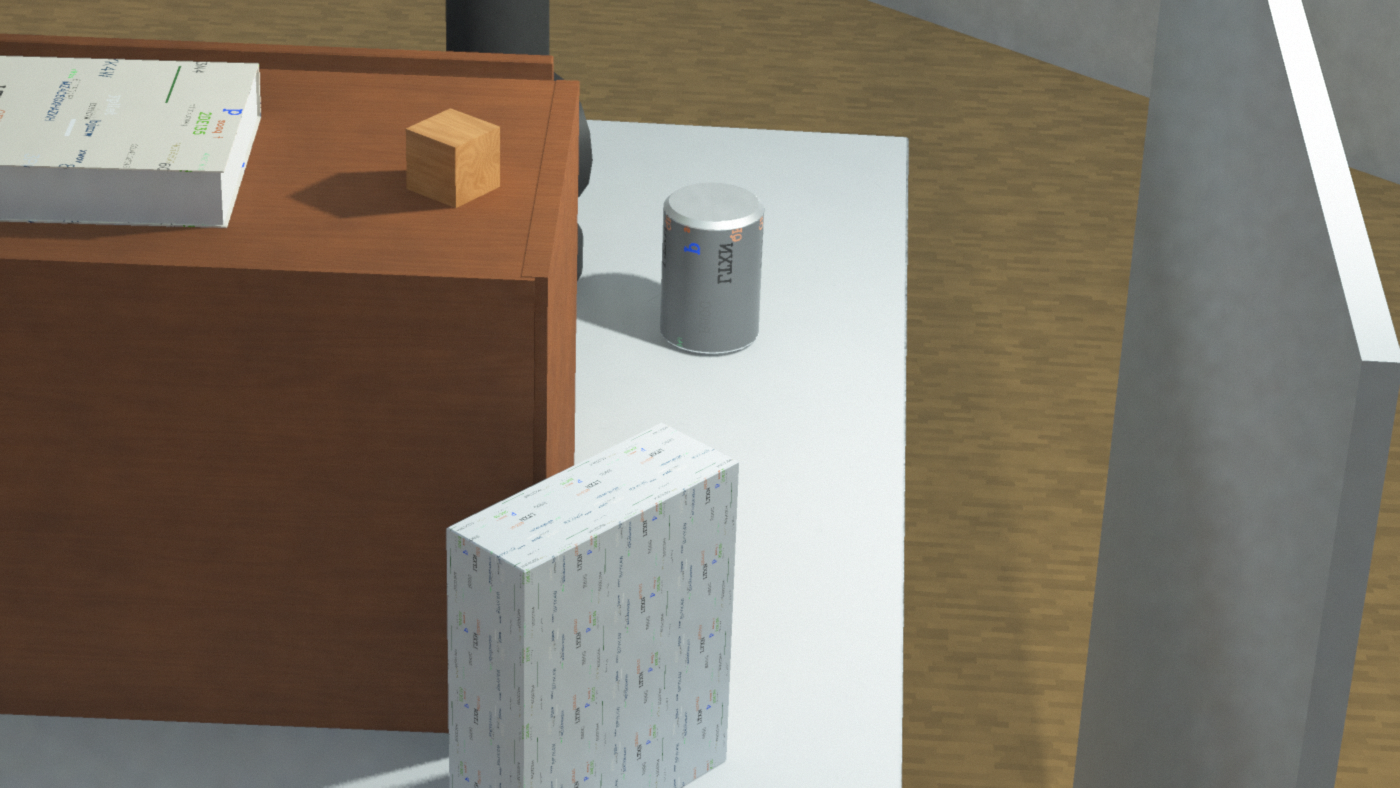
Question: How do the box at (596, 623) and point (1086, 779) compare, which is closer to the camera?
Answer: The box at (596, 623), by the look of it.

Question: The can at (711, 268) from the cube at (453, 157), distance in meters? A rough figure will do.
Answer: I get 0.5 m.

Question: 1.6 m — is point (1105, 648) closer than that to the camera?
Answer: No.

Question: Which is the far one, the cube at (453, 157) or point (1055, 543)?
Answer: Point (1055, 543).

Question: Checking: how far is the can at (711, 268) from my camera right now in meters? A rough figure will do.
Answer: Approximately 2.2 m.

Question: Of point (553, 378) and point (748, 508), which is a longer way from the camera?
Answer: Point (748, 508).

